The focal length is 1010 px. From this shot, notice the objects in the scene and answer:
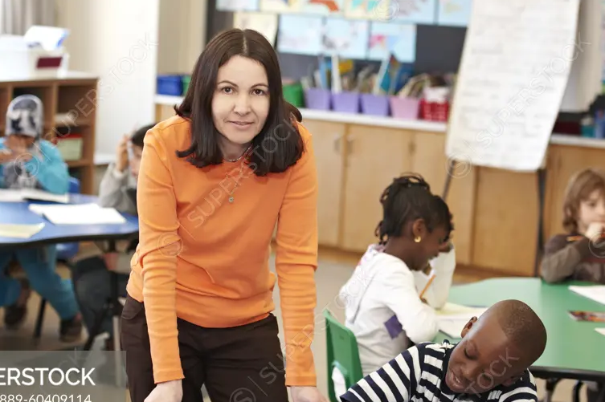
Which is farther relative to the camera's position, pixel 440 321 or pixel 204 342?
pixel 440 321

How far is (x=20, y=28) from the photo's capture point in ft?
20.7

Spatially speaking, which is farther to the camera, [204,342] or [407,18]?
[407,18]

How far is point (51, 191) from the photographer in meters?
4.48

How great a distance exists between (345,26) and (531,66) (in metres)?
1.67

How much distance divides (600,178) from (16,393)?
2.15 metres

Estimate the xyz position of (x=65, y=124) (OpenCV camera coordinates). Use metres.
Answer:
(-1.40, -0.45, 5.99)

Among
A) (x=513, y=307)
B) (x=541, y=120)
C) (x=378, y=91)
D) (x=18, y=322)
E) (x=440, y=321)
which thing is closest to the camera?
(x=513, y=307)

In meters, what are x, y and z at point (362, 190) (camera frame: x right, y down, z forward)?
(0.38, -0.07, 6.42)

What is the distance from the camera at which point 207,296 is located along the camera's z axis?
2003mm

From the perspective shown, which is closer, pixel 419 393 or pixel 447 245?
pixel 419 393

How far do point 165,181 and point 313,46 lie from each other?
5100mm

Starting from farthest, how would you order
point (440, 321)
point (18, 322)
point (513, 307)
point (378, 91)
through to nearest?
point (378, 91)
point (18, 322)
point (440, 321)
point (513, 307)

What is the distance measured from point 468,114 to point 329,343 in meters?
3.15

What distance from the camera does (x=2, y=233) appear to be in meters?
3.57

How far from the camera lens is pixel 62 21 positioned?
22.4 ft

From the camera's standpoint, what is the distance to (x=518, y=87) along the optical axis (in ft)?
18.1

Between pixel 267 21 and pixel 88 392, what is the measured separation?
4.20m

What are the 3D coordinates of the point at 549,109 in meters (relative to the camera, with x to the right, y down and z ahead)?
(1.34, -0.49, 5.46)

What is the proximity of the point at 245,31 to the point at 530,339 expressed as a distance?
2.49 feet

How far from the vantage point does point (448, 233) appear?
9.23 feet

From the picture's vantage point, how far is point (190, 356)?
2.03m

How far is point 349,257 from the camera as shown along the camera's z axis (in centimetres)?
658
